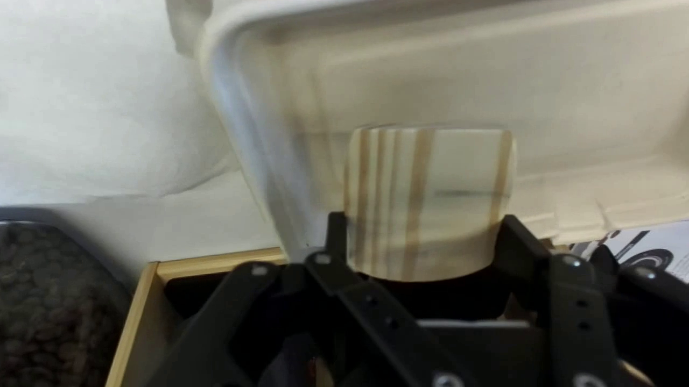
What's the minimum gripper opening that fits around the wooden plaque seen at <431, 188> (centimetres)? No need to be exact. 6
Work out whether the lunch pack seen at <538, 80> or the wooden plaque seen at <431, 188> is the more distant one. lunch pack
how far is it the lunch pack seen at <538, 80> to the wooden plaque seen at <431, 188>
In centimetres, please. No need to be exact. 8
